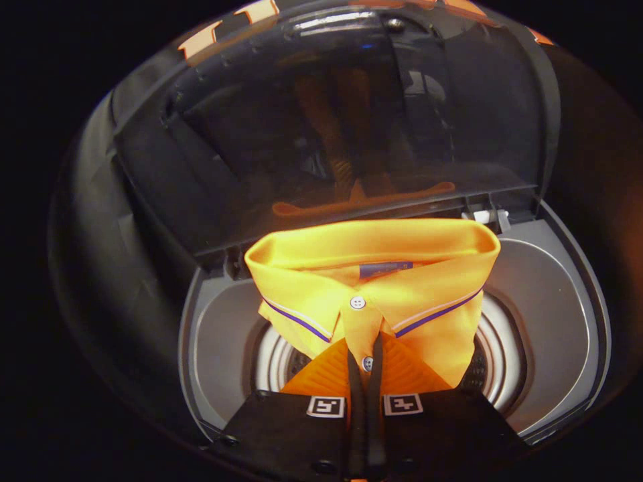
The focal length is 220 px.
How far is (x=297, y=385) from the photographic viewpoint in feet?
0.270

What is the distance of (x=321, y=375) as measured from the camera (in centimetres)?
9.1

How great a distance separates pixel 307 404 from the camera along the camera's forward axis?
2.44 inches

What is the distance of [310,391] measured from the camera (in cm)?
7.7

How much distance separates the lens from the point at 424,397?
0.057 meters

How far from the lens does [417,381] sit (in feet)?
0.245
